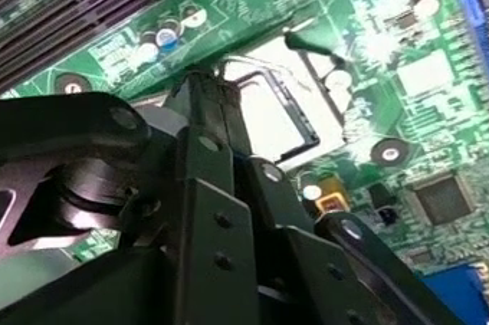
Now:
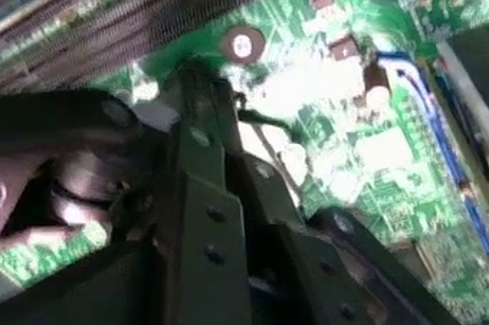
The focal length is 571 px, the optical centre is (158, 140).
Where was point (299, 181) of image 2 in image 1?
[343, 108]
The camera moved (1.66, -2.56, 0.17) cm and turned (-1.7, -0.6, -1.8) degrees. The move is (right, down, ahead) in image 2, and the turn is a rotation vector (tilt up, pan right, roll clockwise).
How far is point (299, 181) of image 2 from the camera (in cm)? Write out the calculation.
Same point in image 1: (343, 108)
Lens distortion: small
Without the rotation = (343, 108) rotated by (1.7, 0.6, 1.8) degrees = (351, 97)
Disparity in y = 97 - 181 = -84 px
Pixels from centre = 97 - 140 = -43 px
Depth = (focal length * move down - pixels from centre * move ahead) / disparity = (571 * (-2.56) - (-43) * 0.17) / (-84) = (-1461.76 - (-7.31)) / (-84) = -1454.45 / (-84) = 17.3 cm
